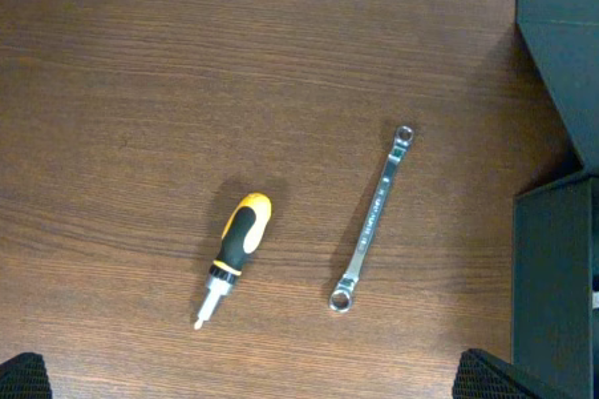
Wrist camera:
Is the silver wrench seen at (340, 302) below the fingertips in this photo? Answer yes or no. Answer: No.
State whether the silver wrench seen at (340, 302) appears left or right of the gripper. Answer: Right.
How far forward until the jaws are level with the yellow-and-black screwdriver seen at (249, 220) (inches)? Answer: Roughly 9.2 in.
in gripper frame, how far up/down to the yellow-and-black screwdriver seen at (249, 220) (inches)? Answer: Down by 3.0 in.
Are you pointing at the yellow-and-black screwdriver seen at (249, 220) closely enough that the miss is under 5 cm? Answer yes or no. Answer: No.
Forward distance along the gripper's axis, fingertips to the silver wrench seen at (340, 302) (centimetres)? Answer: Roughly 22.1 cm.
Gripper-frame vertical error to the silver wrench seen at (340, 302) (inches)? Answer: Down by 5.7 in.
